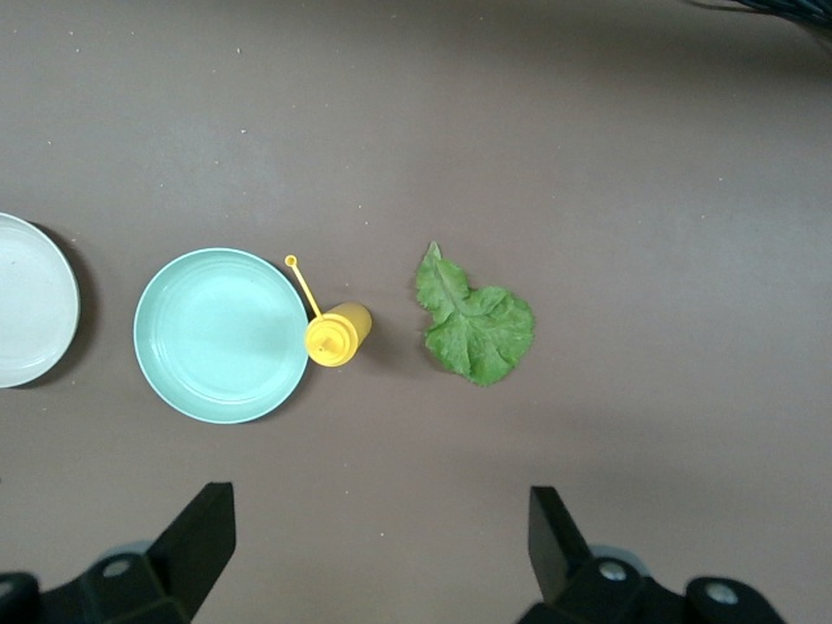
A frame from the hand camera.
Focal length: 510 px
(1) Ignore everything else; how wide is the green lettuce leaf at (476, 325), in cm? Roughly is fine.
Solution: About 10 cm, judging by the image.
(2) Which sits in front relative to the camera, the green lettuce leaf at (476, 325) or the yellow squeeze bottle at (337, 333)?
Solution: The closer one is the yellow squeeze bottle.
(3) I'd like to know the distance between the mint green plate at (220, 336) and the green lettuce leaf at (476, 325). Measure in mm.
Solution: About 294 mm apart.
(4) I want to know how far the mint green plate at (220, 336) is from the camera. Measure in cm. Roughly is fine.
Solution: Its depth is about 58 cm.
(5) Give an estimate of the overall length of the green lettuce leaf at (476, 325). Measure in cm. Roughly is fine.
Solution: About 14 cm, I think.
